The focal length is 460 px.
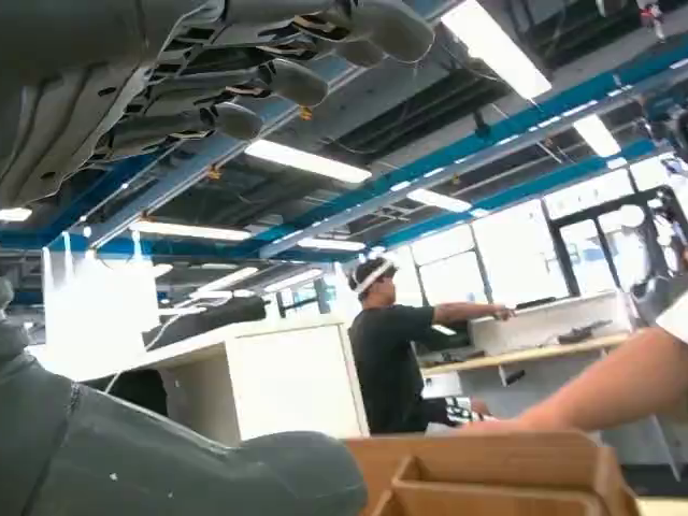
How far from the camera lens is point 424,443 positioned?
0.794 ft

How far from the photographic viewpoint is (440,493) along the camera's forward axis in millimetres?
211

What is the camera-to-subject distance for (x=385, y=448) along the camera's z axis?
25.7cm

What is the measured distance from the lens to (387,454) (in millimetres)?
256

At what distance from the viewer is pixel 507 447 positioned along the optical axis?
0.21 m
